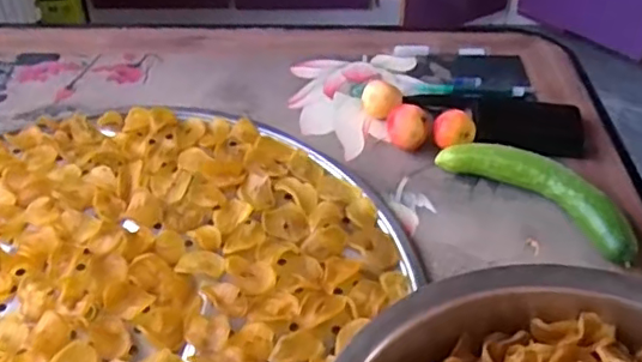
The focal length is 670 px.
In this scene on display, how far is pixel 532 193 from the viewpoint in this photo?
0.612 m

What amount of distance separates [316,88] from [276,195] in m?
0.187

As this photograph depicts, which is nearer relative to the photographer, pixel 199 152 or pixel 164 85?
pixel 199 152

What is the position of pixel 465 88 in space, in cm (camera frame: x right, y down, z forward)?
(15.7, -10.1, 73.3)

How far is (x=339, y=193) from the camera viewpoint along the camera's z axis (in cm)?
60.5

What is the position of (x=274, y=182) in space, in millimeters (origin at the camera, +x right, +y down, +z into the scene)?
(-42, 2, 609)

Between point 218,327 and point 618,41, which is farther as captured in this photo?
point 618,41

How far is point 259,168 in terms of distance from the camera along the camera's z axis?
0.627m

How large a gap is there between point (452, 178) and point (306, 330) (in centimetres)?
22.7

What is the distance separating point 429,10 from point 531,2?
1.075 feet

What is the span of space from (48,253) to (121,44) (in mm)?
338

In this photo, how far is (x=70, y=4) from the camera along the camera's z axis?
212.5 centimetres

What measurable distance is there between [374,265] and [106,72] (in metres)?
0.408

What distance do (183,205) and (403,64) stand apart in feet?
1.069

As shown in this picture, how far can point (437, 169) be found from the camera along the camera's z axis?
0.643 metres

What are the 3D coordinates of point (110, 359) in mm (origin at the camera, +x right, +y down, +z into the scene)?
(-150, 127, 479)

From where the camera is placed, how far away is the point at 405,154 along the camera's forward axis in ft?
2.164

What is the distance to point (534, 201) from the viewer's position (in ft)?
1.987

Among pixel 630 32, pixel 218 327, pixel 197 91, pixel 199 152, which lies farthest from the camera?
pixel 630 32

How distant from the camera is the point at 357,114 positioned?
0.708m

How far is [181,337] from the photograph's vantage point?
495 millimetres

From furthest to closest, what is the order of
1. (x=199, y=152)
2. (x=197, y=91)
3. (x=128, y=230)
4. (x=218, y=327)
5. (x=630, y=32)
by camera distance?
(x=630, y=32) > (x=197, y=91) > (x=199, y=152) > (x=128, y=230) > (x=218, y=327)
